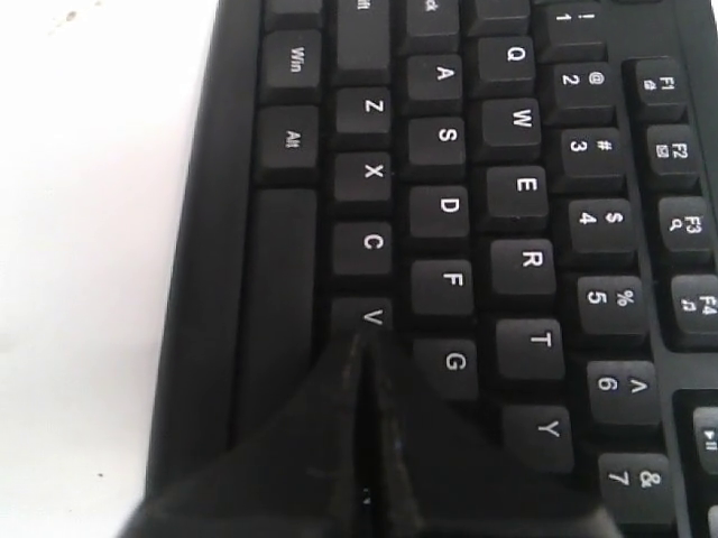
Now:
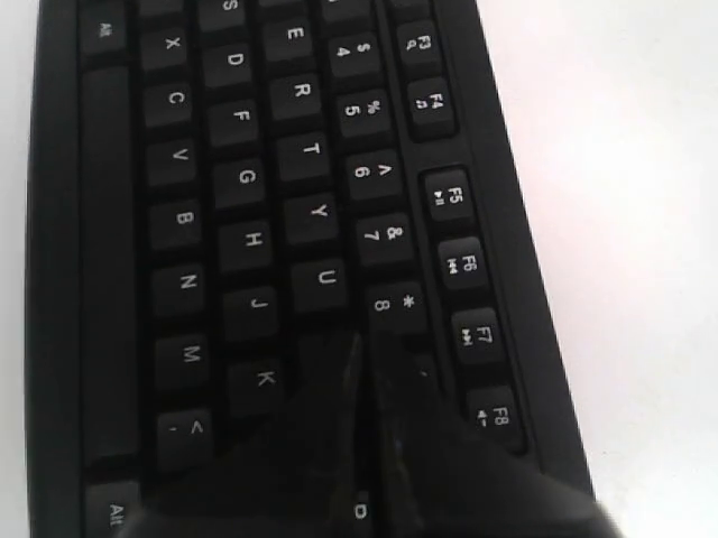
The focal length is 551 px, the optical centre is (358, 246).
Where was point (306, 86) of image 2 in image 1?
[535, 256]
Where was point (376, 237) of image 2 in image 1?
[624, 479]
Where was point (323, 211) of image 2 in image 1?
[553, 429]
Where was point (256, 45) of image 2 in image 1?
[471, 191]
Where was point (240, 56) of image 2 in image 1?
[453, 203]
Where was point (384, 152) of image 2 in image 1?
[636, 364]
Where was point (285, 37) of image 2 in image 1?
[510, 188]
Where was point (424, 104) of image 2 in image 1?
[689, 308]
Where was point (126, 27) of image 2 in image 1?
[314, 142]
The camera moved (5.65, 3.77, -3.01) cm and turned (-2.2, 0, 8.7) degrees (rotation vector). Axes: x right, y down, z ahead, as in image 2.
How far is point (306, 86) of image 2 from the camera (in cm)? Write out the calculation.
Match in image 1: (535, 256)
Lens distortion: small
Corrected for the turn = (535, 256) rotated by (2.2, 0, -8.7) degrees = (533, 208)
Disparity in x = 533 - 306 = 227 px
Pixels from centre = 533 - 358 = 175 px
Depth = (focal length · move right - pixels from centre · move ahead) / disparity = (551 · 5.65 - 175 · (-3.01)) / 227 = (3113.15 - (-526.75)) / 227 = 3639.9 / 227 = 16.0 cm
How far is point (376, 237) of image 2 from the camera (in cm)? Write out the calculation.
Match in image 1: (624, 479)
Lens distortion: small
Corrected for the turn = (624, 479) rotated by (2.2, 0, -8.7) degrees = (650, 413)
Disparity in x = 650 - 376 = 274 px
Pixels from centre = 650 - 358 = 292 px
Depth = (focal length · move right - pixels from centre · move ahead) / disparity = (551 · 5.65 - 292 · (-3.01)) / 274 = (3113.15 - (-878.92)) / 274 = 3992.07 / 274 = 14.6 cm
